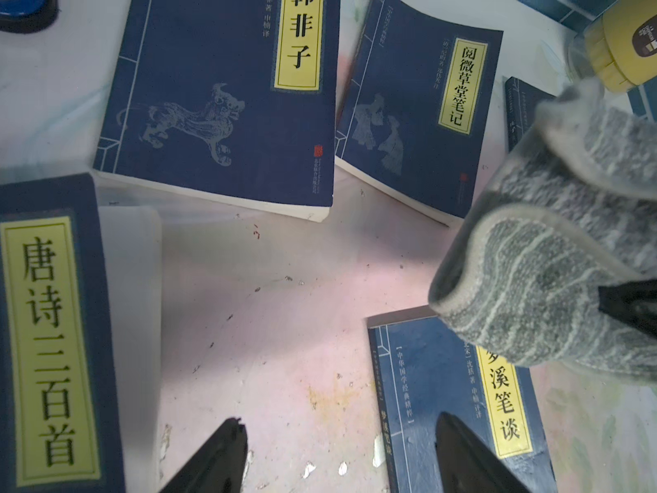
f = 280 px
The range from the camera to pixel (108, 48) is 0.174 m.
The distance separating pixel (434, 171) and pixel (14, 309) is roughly 0.256 m.
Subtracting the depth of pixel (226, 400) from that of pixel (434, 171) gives 0.080 m.
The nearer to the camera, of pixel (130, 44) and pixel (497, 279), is pixel (497, 279).
